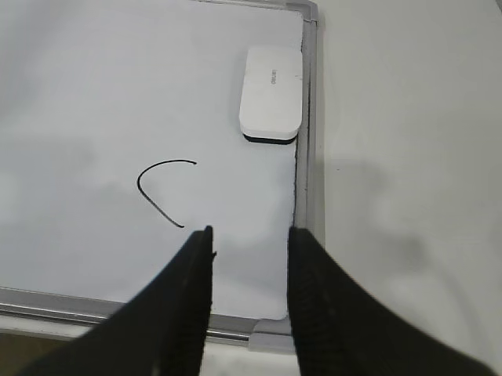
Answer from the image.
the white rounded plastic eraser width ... 2.4in
